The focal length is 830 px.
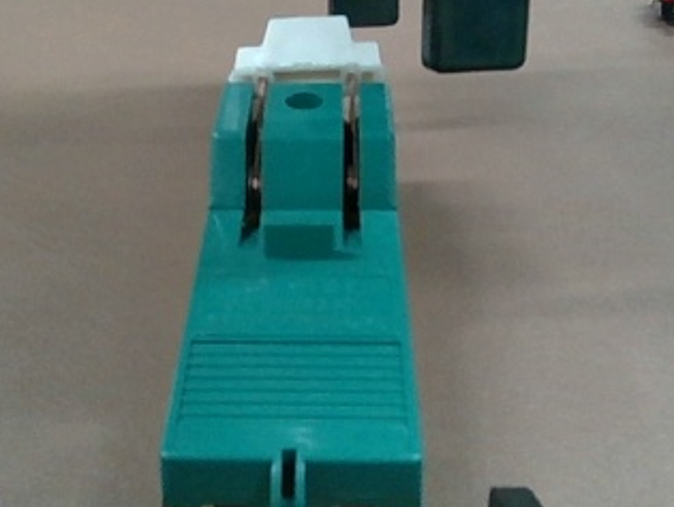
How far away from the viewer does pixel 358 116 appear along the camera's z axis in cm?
18.9

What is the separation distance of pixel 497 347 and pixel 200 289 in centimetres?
7.3

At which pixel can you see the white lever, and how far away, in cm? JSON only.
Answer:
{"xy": [311, 41], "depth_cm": 21.7}

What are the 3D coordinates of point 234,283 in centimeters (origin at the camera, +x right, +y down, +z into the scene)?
(-2.1, 0.6, 16.7)

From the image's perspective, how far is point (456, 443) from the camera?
0.17m

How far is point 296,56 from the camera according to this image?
0.692 ft

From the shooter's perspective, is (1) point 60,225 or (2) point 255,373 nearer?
(2) point 255,373

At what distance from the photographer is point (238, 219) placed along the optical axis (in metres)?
0.18

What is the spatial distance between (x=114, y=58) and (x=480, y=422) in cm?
22.2

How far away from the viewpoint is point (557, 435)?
17.5cm

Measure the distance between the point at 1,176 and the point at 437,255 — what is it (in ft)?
0.45

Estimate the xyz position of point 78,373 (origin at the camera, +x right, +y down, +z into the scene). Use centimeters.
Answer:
(-5.9, 2.7, 18.8)

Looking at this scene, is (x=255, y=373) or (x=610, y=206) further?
(x=610, y=206)

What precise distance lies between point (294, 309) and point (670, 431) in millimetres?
84

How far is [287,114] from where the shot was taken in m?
0.19

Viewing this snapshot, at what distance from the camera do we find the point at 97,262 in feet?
0.72

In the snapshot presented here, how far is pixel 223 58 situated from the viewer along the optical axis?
1.069ft

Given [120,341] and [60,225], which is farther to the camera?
[60,225]
